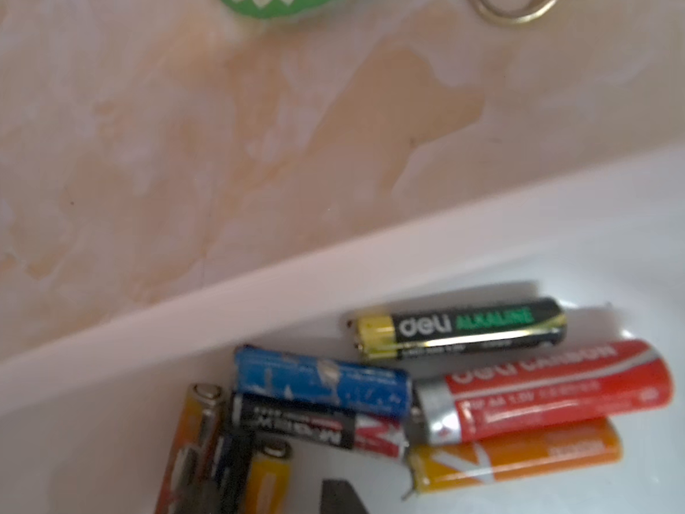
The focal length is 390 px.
Prompt: Work out how far point x=196, y=435 is from the camera's viewpoint.
Response: 3.6 inches

Prompt: Is distance camera to point x=360, y=317 smaller than 6 inches?
Response: Yes

Prompt: Tell me the distance between the camera and point x=608, y=419.
Response: 3.8 inches

Prompt: For this image, determine the depth of point x=379, y=217.
Response: 4.1 inches

Prompt: Point x=360, y=317 and point x=379, y=217: distance?
Response: 1.0 inches

Prompt: Depth reading at point x=418, y=196?
Response: 4.1 inches

Prompt: distance from camera to point x=627, y=3?
Response: 4.2 inches

